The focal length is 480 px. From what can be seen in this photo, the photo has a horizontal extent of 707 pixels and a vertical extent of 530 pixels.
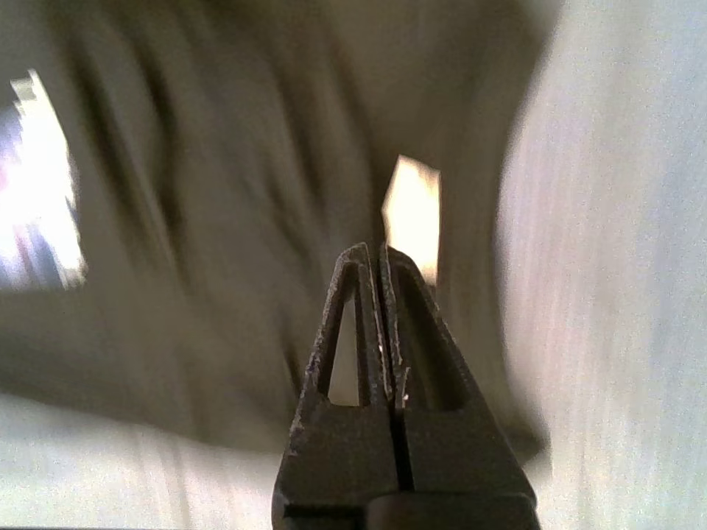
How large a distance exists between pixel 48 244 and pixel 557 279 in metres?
0.26

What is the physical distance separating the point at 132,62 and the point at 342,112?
0.327ft

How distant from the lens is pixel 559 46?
6.88 inches

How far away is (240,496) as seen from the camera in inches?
10.91

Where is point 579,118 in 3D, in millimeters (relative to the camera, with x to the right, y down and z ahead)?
(85, -55, 181)

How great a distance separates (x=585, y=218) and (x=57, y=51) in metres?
0.25

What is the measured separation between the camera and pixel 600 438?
0.20m

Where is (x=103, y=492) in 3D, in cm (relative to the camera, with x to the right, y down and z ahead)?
(-17.1, 15.6, 31.2)

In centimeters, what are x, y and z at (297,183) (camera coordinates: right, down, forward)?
(-2.6, -3.7, 21.3)

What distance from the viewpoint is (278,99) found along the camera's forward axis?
20.4 cm

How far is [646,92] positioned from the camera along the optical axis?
0.17 meters

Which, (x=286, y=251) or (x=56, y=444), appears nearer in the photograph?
(x=286, y=251)

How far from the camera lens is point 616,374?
0.20 metres

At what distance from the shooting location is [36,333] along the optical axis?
0.28m

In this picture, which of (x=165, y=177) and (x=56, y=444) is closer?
(x=165, y=177)

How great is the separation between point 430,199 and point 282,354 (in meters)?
0.10

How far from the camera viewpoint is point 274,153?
21.2cm

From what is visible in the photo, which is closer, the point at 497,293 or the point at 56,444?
the point at 497,293

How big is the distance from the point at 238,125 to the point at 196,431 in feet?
0.57

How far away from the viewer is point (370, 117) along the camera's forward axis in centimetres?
19.8

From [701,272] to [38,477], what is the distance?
41.7 centimetres
